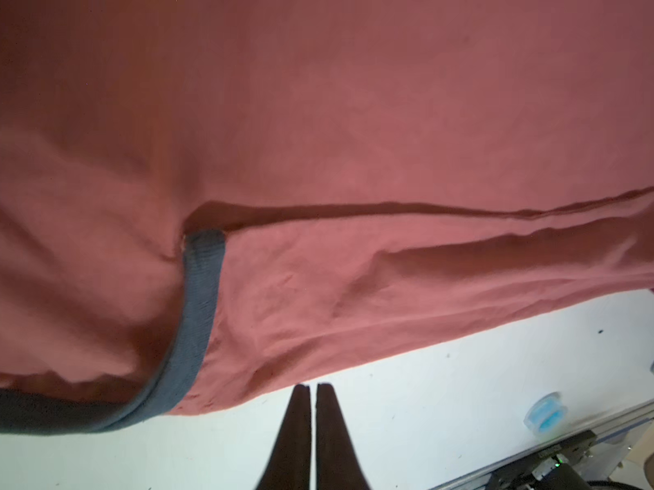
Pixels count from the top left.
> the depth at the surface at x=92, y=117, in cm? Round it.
That's 10 centimetres.
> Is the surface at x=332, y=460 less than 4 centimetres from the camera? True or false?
False
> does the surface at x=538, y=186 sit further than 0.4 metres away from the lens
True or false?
False
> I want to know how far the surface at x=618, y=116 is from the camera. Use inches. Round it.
Maybe 7 inches.
